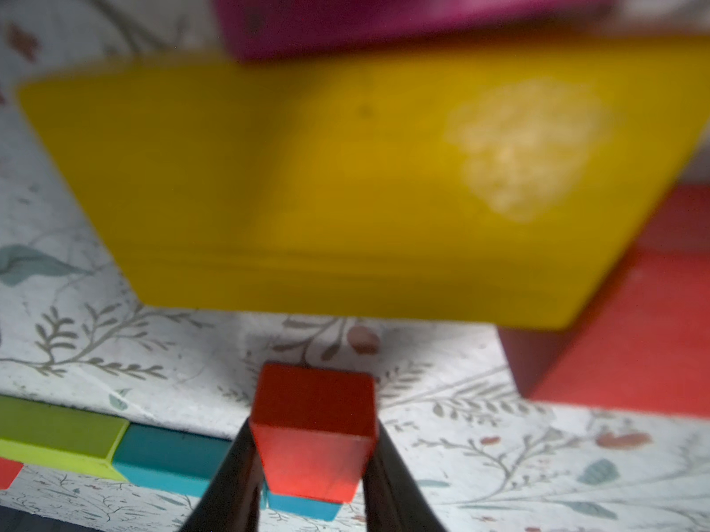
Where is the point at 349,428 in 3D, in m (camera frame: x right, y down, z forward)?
(-0.002, 0.035, 0.069)

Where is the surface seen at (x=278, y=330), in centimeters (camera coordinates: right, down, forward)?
(-1.8, 1.4, 6.9)

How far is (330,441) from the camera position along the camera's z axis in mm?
70

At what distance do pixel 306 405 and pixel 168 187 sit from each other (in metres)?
0.06

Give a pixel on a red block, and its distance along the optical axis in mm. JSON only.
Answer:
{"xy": [313, 414], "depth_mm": 70}

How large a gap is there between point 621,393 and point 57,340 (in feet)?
0.42

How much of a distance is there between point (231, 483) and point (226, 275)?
54 mm

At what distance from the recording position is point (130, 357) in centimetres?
8.1

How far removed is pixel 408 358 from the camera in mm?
74

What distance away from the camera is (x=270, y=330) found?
2.72 inches

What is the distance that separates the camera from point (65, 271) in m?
0.06

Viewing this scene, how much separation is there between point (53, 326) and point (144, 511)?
305 millimetres

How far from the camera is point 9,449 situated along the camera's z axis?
10.4 cm

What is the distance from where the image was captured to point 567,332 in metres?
0.04

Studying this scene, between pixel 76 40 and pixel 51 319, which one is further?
pixel 51 319

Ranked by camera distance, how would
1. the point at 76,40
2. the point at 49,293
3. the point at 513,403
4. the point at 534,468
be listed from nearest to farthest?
the point at 76,40 < the point at 49,293 < the point at 513,403 < the point at 534,468

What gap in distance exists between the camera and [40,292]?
0.06 metres

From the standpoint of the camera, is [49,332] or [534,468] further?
[534,468]
